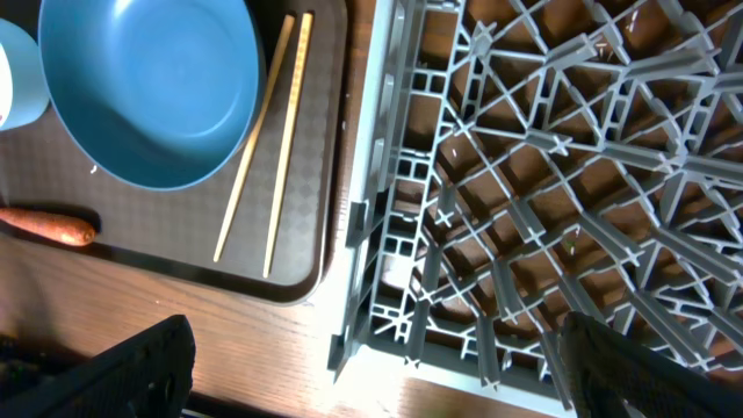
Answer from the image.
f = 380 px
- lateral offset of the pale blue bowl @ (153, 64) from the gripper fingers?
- Best guess: 7.8 inches left.
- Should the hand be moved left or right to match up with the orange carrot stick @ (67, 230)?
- My answer: left.
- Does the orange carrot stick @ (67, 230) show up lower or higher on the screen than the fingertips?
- The orange carrot stick @ (67, 230) is higher in the picture.
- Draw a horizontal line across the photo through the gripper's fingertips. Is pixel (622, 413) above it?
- No.
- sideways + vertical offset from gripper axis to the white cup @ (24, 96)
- Translate 12.5 inches left and 0.8 inches up.
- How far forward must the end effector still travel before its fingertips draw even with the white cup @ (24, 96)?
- Looks like 11.1 inches.
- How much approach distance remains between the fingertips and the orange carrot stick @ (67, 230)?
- Around 10.6 inches forward.
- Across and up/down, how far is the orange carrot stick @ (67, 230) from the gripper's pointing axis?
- You'd move 12.4 inches left and 4.4 inches down.
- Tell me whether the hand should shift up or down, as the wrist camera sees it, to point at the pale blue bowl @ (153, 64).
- The gripper should go up.
